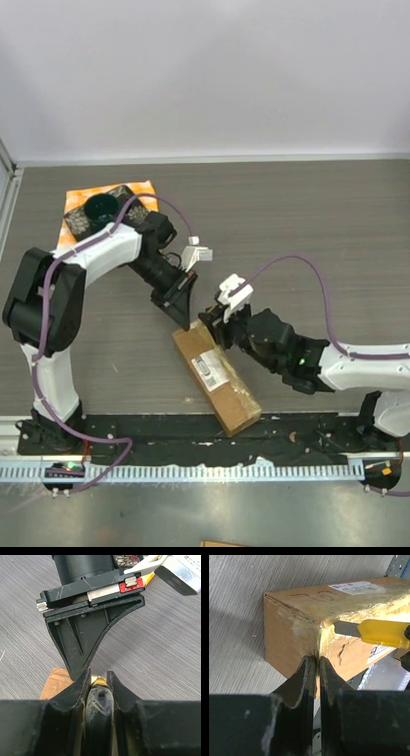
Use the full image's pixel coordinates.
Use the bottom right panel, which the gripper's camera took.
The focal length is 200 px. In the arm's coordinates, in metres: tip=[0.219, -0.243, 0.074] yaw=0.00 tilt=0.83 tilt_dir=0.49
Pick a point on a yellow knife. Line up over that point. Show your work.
Yellow knife: pixel (383, 633)
Going straight down, the gripper lands at: (269, 630)
Offset right in the picture: about 0.014 m
Offset up in the picture: about 0.035 m
Picture right, in the arm's axes = (cos(yaw), sin(yaw)) = (cos(0.00), sin(0.00)) = (1.000, 0.000)
Picture up, in the arm's axes = (-sin(yaw), cos(yaw)) = (0.000, 1.000)
Move = offset right * picture right + offset up * picture up = 0.014 * (1.000, 0.000) + 0.035 * (0.000, 1.000) = (0.014, 0.035) m
New position = tip + move = (0.219, -0.243) + (0.014, 0.035) = (0.233, -0.208) m
Distance to move = sqrt(0.014^2 + 0.035^2) = 0.038 m
Lined up to begin with (within 0.02 m)? 0.038 >= 0.02, so no
